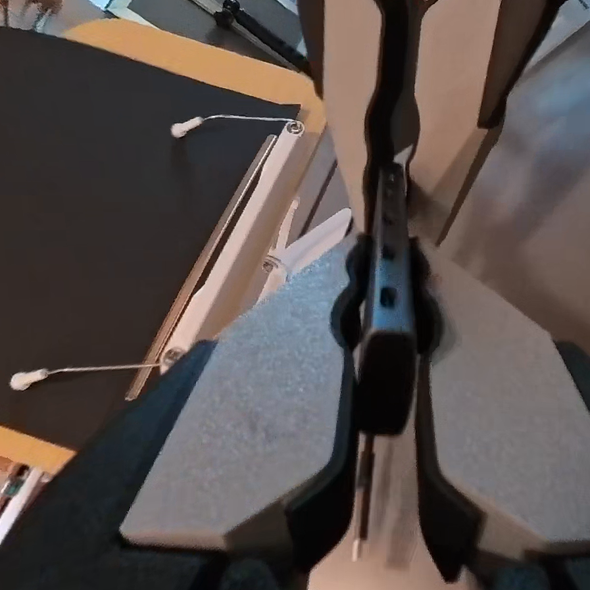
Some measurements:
Can you tell me whether the surface at 268,163 or the surface at 24,49 is closer to the camera? Tell me briefly.
Answer:
The surface at 268,163 is the nearer one.
At what distance from the camera does the surface at 446,327 appear? [meters] Tell me briefly.
Answer:
The camera is 0.095 m from the surface at 446,327.
How far back is the surface at 327,177 relative to the surface at 189,497, as seen by the camera? [meters] Tell me briefly.
Answer:
0.555 m.
So how far away from us is the surface at 196,546 in this picture? [meters] Tell me briefly.
Answer:
Roughly 0.067 m.
How far from the camera would you say the surface at 342,147 is? [meters] Tell me briefly.
Answer:
Close to 0.194 m.
